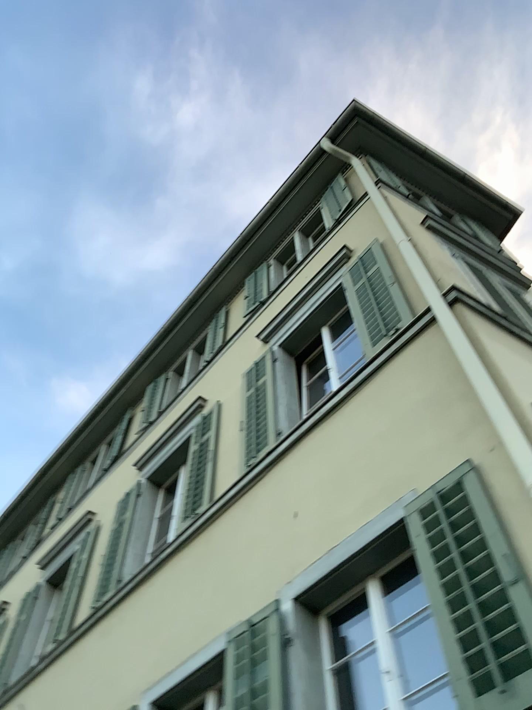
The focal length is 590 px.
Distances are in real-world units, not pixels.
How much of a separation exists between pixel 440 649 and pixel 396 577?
1165mm

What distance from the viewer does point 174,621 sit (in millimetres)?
4418

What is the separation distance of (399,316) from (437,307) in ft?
1.76

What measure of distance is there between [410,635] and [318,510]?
101 centimetres

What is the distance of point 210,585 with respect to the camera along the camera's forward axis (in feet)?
14.7

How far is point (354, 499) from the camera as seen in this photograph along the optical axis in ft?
12.3

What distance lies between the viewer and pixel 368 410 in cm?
420

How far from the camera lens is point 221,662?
402 cm

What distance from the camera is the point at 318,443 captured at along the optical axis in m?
4.48

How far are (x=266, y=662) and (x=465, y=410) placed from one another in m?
1.83

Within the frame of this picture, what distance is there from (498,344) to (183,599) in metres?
2.97

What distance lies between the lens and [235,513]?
493 cm

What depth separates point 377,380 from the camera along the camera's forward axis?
436cm

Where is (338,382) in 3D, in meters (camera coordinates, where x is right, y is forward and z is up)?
(0.59, 4.73, -0.27)

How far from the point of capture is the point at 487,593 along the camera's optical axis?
2500 mm

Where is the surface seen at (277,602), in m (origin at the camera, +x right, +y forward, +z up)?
(0.08, 3.63, -1.55)

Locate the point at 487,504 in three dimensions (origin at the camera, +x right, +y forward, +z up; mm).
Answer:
(1060, 2816, -743)
